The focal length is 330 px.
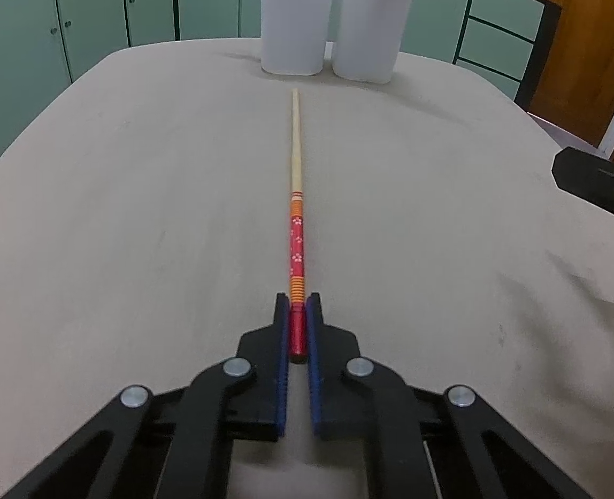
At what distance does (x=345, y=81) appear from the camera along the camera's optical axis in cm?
29.6

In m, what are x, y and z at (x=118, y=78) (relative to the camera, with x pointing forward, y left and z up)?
(0.281, 0.206, 0.183)

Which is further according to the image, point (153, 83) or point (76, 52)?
point (76, 52)

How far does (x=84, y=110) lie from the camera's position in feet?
0.76

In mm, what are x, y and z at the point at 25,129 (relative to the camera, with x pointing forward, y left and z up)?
(211, 267, 108)

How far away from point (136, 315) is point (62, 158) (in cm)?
15.5

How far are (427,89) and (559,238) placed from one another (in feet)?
0.72

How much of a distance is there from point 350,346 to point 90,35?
1699 millimetres

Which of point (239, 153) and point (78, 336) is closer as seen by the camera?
point (78, 336)

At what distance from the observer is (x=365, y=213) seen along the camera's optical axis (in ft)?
0.56

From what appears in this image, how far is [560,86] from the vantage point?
4.932 ft

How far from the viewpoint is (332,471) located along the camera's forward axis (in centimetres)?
8.9

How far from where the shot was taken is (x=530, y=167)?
8.96 inches

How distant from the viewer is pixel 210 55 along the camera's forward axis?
1.077 feet

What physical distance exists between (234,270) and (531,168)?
0.822 feet

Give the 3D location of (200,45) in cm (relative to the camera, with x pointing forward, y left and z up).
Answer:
(35.7, 14.0, 26.7)

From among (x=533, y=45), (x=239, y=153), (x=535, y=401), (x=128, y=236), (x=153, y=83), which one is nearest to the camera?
(x=535, y=401)

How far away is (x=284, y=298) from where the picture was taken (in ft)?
0.39

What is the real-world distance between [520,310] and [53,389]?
0.21 metres

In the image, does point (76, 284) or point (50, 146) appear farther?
point (50, 146)

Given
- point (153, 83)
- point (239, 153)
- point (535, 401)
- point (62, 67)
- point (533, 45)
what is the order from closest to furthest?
point (535, 401) < point (239, 153) < point (153, 83) < point (62, 67) < point (533, 45)

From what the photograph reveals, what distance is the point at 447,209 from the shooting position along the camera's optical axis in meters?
0.18

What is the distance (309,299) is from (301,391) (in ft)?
0.11
